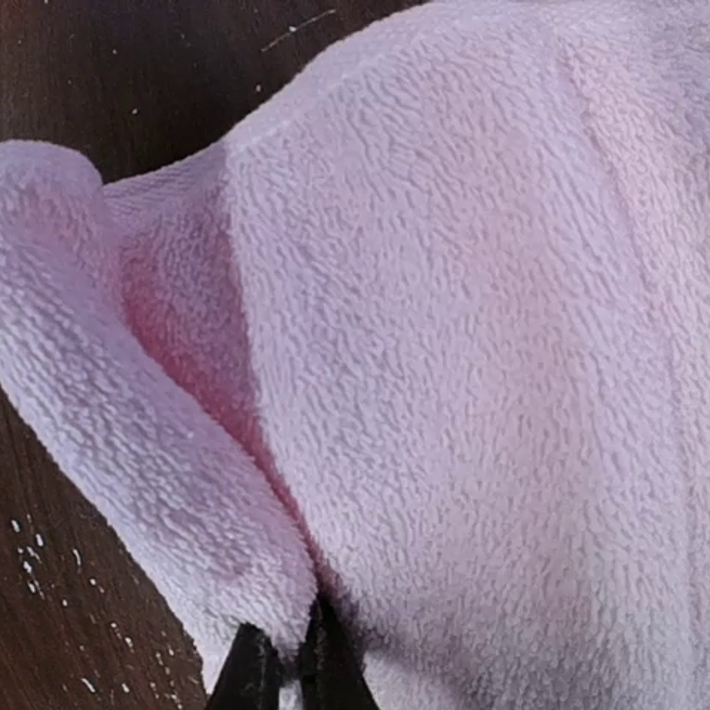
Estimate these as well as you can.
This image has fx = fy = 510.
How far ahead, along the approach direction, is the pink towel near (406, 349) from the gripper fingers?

1.1 cm

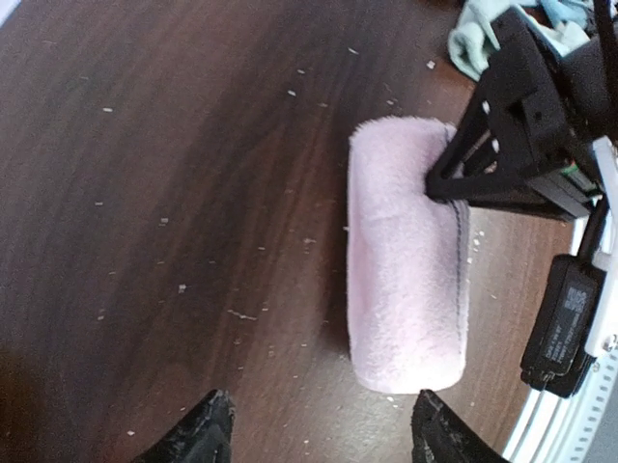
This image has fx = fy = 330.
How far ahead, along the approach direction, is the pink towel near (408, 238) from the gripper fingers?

8.3 cm

